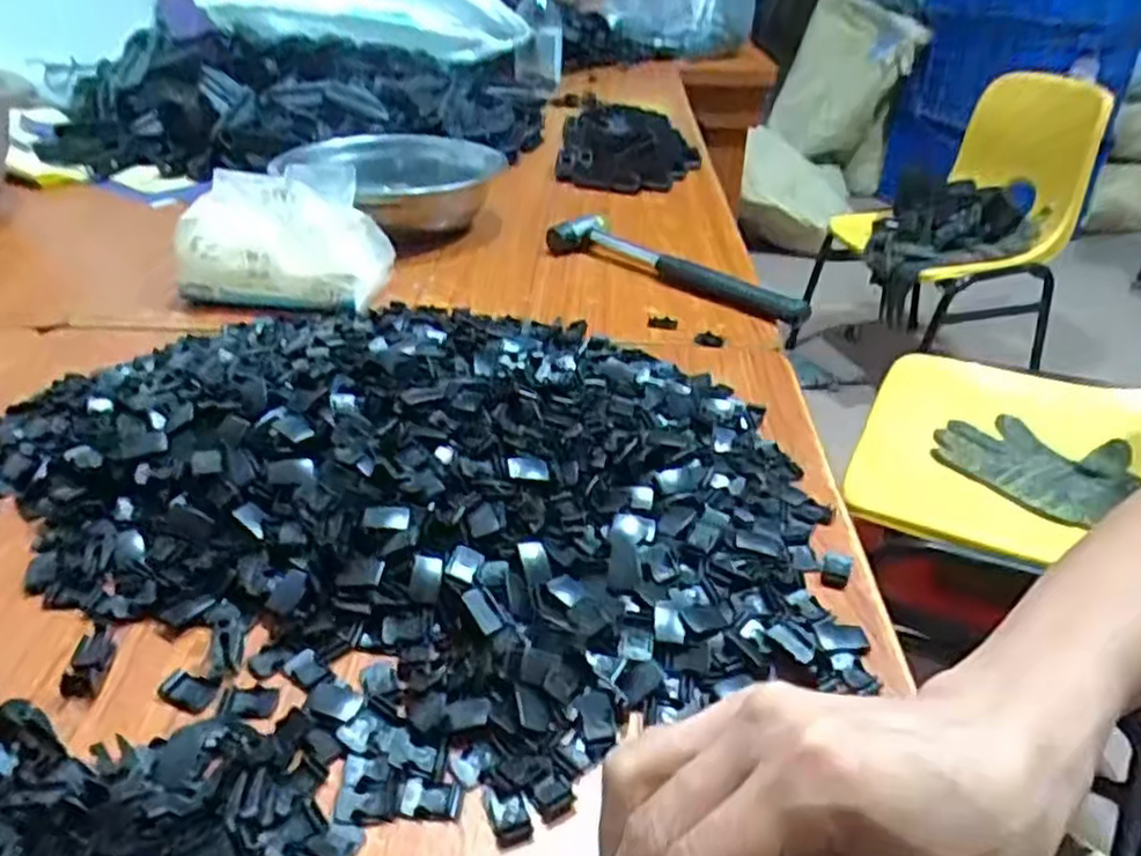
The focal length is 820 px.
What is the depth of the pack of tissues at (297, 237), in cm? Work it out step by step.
Edges: (173, 245), (394, 249)
Actual size ≈ 15.8 cm
Size in pixels = sqrt((394 - 173)^2 + (249 - 245)^2) = 221 px
Depth = focal length * actual size / size in pixels = 820 * 15.8 / 221 = 58.6 cm
